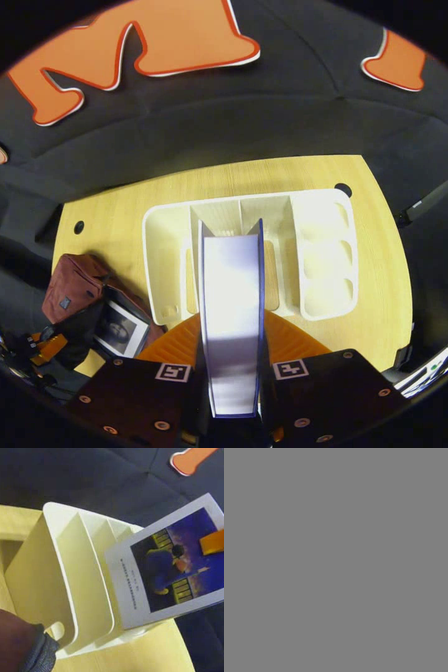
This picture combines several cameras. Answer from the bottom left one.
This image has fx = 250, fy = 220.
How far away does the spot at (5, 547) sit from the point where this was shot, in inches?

20.0 inches

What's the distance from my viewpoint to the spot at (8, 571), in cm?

44.5 centimetres

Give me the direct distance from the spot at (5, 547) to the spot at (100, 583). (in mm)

252 millimetres

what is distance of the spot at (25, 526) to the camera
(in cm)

61.3 centimetres

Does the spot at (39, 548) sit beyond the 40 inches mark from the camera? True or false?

false

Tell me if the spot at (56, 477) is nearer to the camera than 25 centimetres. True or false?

false

